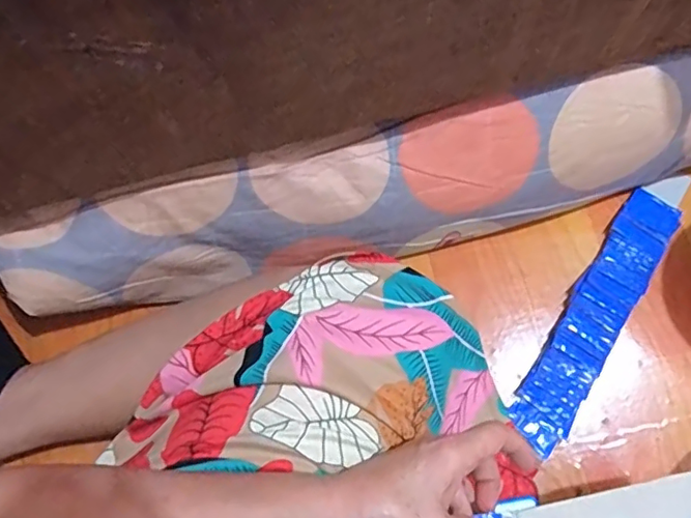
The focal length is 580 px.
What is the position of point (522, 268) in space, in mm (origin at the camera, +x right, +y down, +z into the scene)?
(168, 10, 542)

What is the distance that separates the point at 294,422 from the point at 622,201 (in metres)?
0.391

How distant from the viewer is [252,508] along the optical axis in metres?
0.316

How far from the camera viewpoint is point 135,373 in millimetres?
461

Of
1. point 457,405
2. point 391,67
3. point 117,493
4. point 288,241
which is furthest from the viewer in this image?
point 288,241

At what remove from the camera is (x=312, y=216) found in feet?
1.552

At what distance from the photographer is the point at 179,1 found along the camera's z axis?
282 millimetres

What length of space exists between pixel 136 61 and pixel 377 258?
0.219 m

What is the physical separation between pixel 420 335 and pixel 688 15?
28.4cm

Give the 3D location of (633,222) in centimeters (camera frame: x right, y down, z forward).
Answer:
(27.2, -3.4, 53.9)

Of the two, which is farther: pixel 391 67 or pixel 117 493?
pixel 391 67

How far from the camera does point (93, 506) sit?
0.300 metres

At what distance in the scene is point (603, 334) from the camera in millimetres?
508

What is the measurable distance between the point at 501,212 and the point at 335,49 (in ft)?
0.757

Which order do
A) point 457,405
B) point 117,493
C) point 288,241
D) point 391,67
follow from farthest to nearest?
1. point 288,241
2. point 457,405
3. point 391,67
4. point 117,493

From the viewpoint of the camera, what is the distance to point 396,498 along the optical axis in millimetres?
324

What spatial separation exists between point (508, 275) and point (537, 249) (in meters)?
0.039

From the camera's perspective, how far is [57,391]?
1.531 feet

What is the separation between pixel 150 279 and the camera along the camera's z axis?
0.501 m

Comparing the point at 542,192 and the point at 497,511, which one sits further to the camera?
the point at 542,192

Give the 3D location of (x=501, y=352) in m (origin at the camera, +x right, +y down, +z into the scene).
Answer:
(0.143, 0.086, 0.517)

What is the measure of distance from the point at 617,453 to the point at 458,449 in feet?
0.731

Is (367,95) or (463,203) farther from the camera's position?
(463,203)
